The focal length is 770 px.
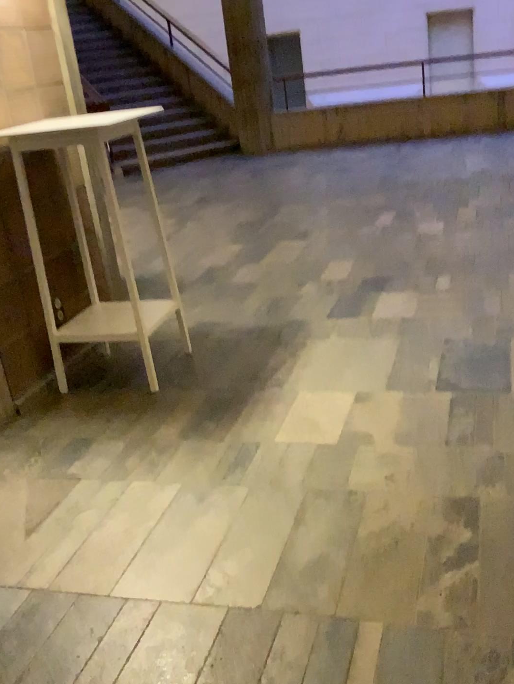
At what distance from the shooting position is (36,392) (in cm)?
357

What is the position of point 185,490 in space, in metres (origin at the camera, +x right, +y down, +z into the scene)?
(-0.25, 0.52, 2.68)

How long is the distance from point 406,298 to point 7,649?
2759 millimetres

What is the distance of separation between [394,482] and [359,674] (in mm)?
845

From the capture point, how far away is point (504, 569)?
207cm

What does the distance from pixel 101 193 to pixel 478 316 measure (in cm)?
193

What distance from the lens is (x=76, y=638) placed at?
6.66 feet

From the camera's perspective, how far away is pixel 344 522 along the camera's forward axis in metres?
2.39

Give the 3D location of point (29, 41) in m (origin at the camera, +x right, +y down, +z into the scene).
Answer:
(-1.05, -1.39, 3.61)

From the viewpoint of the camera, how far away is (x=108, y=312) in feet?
12.7

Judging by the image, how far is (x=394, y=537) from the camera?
2.27 metres

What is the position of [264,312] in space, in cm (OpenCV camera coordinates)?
(4, -16, 422)

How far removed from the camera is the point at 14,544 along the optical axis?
2.49 meters

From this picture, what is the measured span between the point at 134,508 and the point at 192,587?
1.68ft

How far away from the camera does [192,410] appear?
3.28 m

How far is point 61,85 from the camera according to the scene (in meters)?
3.89

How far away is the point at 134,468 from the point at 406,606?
4.07ft

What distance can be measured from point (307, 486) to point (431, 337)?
1390 mm

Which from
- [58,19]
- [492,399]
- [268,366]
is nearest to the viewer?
[492,399]

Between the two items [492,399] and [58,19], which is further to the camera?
[58,19]

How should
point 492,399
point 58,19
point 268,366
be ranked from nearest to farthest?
point 492,399
point 268,366
point 58,19
